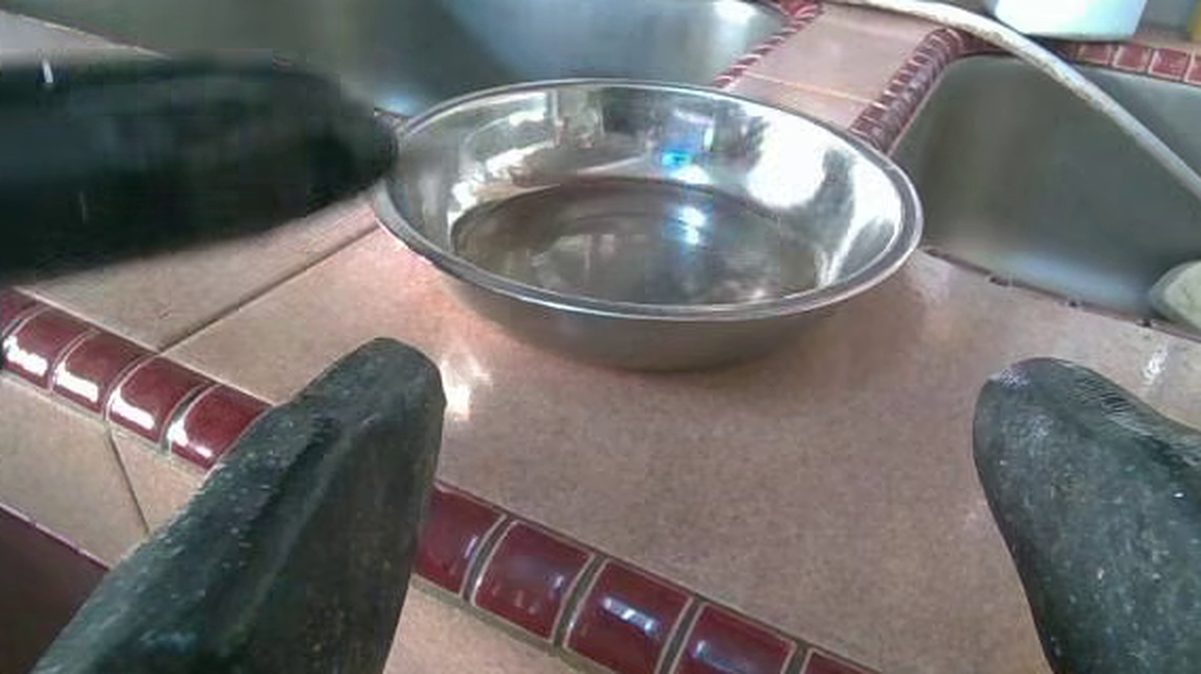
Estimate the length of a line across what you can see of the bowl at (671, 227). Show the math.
Physical size ≈ 12.9 cm
Opposite edges: (376, 203), (912, 248)
Size in the image = √((912 - 376)² + (248 - 203)²) = 538 px
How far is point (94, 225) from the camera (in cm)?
12.5
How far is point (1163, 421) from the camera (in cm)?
8.0
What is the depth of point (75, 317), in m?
0.211
